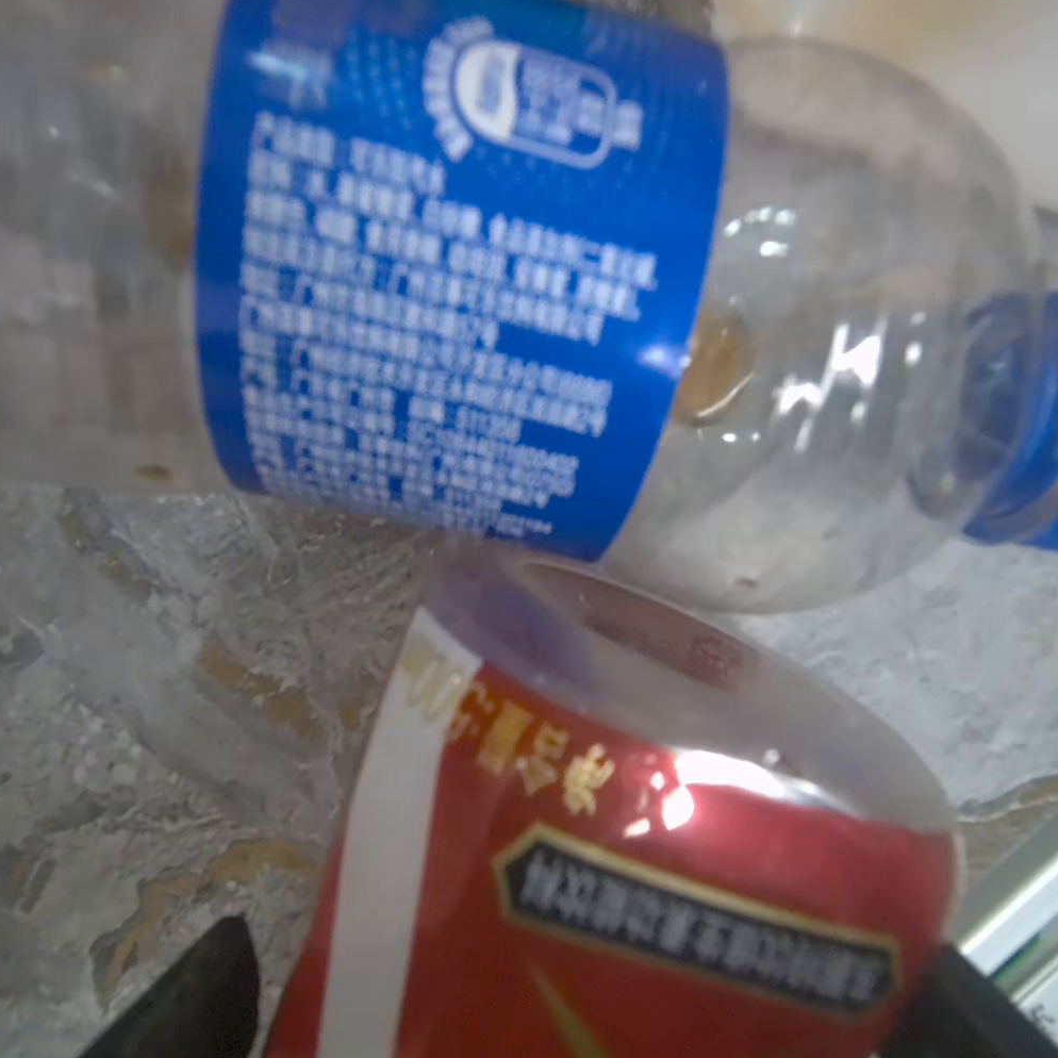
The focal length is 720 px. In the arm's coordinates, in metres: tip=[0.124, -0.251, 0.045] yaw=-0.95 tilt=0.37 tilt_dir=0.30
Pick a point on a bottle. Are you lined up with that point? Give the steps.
Bottle: pixel (216, 200)
Going straight down, the gripper lands at: (543, 812)
Gap right in the picture ≈ -0.031 m
Gap up in the picture ≈ 0.082 m
Picture right, in the arm's axes = (cos(yaw), sin(yaw)) = (cos(-0.95), sin(-0.95)) = (0.582, -0.813)
Picture up, in the arm's axes = (-sin(yaw), cos(yaw)) = (0.813, 0.582)
Move = gap right × picture right + gap up × picture up = -0.031 × (0.582, -0.813) + 0.082 × (0.813, 0.582) = (0.049, 0.073) m
New position = tip + move = (0.124, -0.251) + (0.049, 0.073) = (0.173, -0.178) m
Length of the move = √(0.049² + 0.073²) = 0.088 m
Lined up (within 0.02 m)? 0.088 ≥ 0.02, so no
